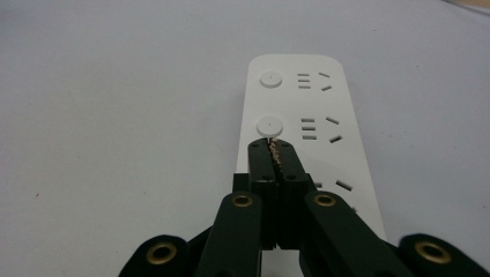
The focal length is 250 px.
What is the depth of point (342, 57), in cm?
23.0
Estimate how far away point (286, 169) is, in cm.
7.9
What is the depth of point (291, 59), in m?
0.18
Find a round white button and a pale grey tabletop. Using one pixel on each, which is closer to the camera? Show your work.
Round white button: at (269, 126), depth ≈ 14.2 cm
Pale grey tabletop: at (116, 115), depth ≈ 19.5 cm
Compare the depths: 14.2 < 19.5
Closer to the camera: round white button
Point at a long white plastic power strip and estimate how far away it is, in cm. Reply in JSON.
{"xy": [324, 103], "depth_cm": 15.3}
